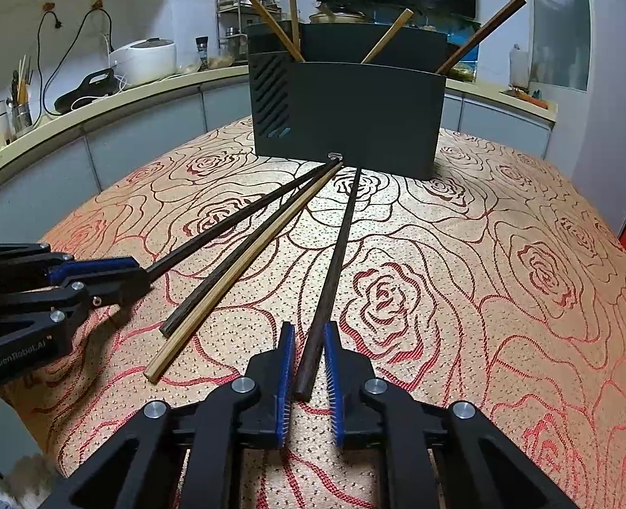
Tell me how far into the scene the spot at (208, 327) sits, measured from the camera.
Around 134mm.

Tell me how far into the scene the spot at (253, 438) sits, measured from the camera.
Around 63mm.

Tell me how far into the scene the spot at (304, 297) sits, measured from the camera.
Around 152mm.

Tell me how far into the scene the spot at (426, 274) sits, measured from the camera.
Around 165mm.

